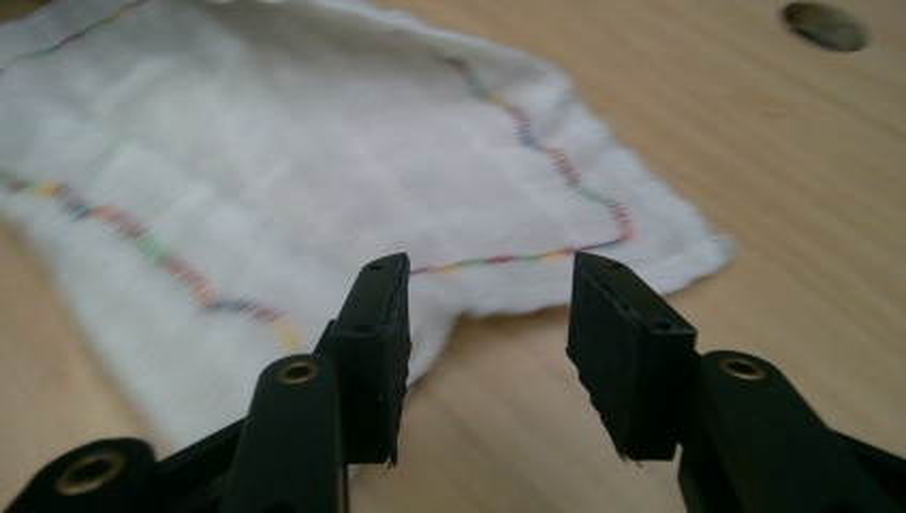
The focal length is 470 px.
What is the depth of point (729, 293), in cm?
17.6
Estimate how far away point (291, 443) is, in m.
0.052
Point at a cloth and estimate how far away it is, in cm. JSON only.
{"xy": [321, 161], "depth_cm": 19.2}
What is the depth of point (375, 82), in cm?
22.3
